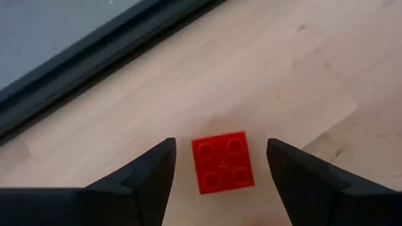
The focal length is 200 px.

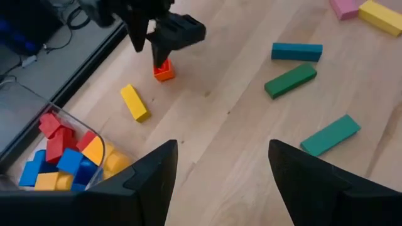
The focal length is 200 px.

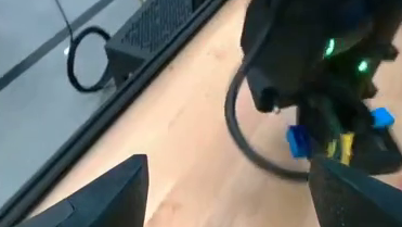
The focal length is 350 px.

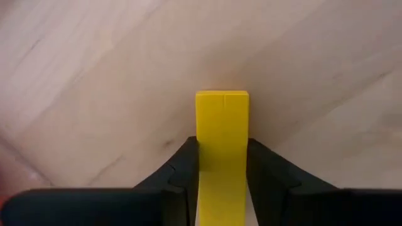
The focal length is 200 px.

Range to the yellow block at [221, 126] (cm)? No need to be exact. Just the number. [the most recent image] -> 10
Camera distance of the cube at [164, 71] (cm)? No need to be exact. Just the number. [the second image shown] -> 36
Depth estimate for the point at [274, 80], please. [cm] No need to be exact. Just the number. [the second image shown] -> 31
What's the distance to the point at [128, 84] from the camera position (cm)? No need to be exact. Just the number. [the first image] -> 14
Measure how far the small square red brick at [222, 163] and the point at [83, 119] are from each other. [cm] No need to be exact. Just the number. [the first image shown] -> 10
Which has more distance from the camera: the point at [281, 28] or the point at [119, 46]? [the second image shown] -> point at [119, 46]
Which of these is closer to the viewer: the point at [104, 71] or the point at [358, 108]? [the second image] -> point at [358, 108]
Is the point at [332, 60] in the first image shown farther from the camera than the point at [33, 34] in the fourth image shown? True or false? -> True
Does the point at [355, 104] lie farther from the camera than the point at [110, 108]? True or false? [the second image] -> False
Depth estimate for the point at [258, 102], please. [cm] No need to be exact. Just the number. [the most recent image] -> 10
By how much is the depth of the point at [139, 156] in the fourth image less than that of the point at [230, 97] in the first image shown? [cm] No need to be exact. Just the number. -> 2
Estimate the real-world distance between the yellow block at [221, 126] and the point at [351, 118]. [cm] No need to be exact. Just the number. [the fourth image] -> 7
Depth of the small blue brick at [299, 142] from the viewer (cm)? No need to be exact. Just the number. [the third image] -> 34
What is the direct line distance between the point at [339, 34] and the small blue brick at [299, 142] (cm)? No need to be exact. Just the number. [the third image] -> 16
